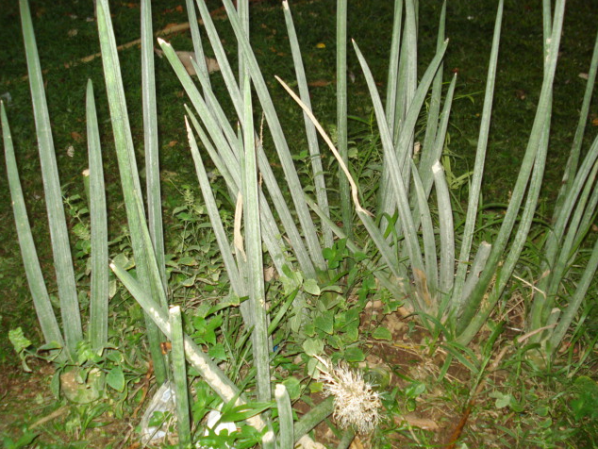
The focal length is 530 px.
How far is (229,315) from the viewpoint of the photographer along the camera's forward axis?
1807 mm

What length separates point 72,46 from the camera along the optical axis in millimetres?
3685

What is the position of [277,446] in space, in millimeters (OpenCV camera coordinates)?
(-51, 530, 1265)

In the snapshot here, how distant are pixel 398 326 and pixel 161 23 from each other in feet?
10.5

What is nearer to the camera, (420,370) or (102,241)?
(102,241)

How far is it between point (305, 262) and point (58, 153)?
5.77 ft

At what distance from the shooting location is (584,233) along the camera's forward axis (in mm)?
1435

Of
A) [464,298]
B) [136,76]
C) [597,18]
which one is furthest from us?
[597,18]

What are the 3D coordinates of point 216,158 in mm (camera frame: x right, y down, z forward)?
(-219, -174, 1405)

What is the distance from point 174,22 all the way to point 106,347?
319 cm

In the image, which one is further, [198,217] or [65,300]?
[198,217]

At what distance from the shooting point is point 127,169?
3.72ft

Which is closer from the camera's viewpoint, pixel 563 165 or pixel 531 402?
pixel 531 402

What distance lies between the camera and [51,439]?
150cm

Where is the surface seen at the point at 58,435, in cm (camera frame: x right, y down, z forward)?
(-69, 60, 151)

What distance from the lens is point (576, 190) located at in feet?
4.59

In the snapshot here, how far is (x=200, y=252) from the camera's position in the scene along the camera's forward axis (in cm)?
205

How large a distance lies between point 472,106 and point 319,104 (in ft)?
3.01

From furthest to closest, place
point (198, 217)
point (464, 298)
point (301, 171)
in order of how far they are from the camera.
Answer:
1. point (301, 171)
2. point (198, 217)
3. point (464, 298)

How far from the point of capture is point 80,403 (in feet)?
5.09

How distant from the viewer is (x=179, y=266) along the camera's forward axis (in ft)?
6.67

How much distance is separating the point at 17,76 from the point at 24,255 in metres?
2.40

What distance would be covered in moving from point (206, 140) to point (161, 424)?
79 centimetres
